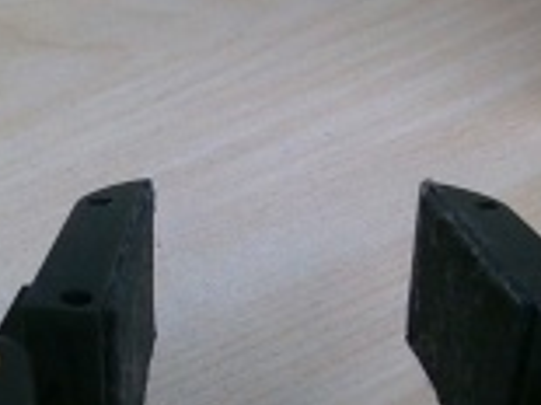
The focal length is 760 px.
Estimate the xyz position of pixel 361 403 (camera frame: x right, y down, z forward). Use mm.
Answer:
(17, 38, 142)

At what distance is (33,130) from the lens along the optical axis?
6.40 inches

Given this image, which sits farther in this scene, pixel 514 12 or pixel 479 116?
pixel 514 12

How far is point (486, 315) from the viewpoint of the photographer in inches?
3.41

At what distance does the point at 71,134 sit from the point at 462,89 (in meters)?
0.10

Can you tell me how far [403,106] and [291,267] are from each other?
5.3 cm

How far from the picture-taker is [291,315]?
0.15m

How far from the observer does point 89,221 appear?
0.10 m

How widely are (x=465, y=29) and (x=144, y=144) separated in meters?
0.09

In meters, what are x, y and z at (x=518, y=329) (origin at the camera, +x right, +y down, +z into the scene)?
(0.026, 0.013, 0.079)

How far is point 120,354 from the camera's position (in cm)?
8.3

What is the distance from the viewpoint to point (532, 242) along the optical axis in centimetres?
9.2

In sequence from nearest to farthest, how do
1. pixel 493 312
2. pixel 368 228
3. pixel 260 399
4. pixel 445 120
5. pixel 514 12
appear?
pixel 493 312 < pixel 260 399 < pixel 368 228 < pixel 445 120 < pixel 514 12

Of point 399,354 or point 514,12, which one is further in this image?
point 514,12

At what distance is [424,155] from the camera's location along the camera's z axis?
17.7 cm

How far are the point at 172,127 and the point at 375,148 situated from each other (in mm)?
46

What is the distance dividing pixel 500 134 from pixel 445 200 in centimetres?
8.9

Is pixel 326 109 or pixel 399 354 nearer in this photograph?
pixel 399 354

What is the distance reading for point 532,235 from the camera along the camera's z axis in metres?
0.09

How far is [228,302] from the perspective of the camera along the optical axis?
149mm

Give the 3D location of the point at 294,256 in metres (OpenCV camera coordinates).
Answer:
(0.005, 0.011, 0.157)

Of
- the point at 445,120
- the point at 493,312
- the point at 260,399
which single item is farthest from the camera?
the point at 445,120
